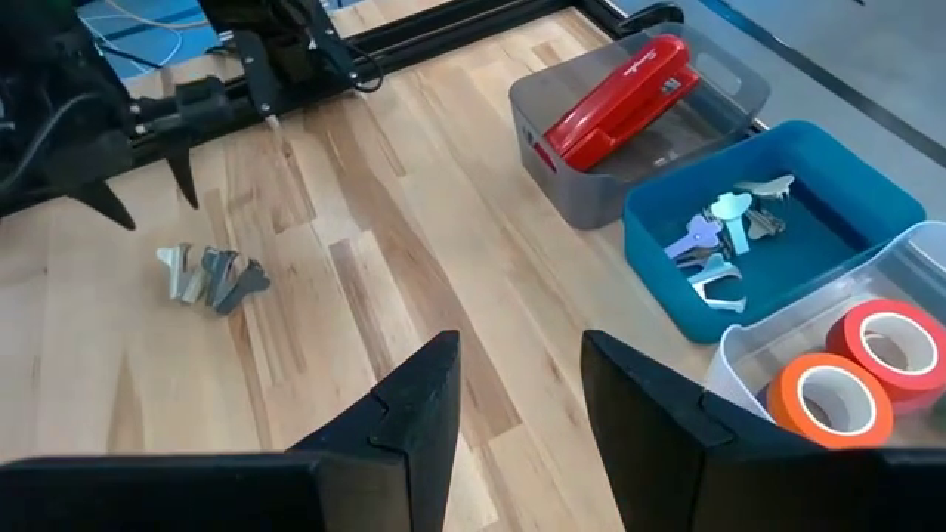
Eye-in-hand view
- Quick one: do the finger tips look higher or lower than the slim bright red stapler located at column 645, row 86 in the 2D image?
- In the 2D image, the finger tips appear lower than the slim bright red stapler located at column 645, row 86.
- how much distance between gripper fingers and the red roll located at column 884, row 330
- The red roll located at column 884, row 330 is 13.1in away.
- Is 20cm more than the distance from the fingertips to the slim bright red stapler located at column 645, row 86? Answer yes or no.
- no
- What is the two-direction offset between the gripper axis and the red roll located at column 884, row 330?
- Move the gripper 10.2in right and 3.8in down.
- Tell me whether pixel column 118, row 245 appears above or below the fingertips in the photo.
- Pixel column 118, row 245 appears above the fingertips in the photo.
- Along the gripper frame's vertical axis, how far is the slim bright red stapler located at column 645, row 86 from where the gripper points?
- It's 2.2in up.
